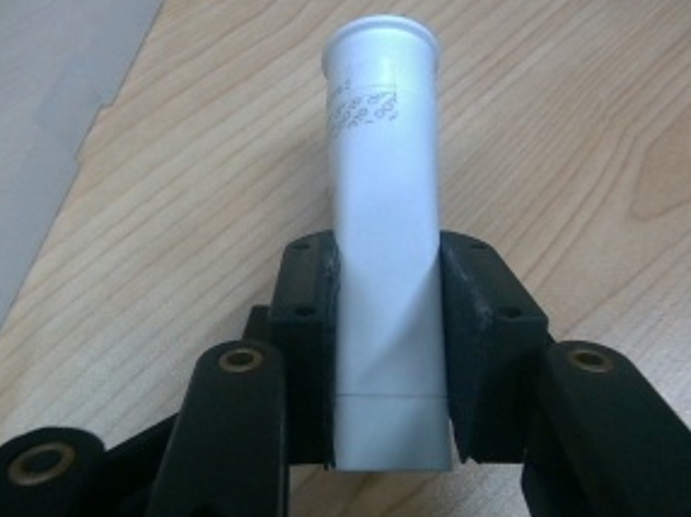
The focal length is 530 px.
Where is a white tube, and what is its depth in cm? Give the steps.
Position in the image: (382, 213)
Opposite edges: (383, 15), (391, 469)
Size in the image = √((391 − 383)² + (469 − 15)²) = 454 px
Actual size ≈ 8.1 cm
Distance from the camera = focal length × actual size / size in the image = 530 × 8.1 / 454 = 9.5 cm
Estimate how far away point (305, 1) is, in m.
0.17
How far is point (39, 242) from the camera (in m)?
0.14
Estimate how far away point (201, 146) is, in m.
0.15
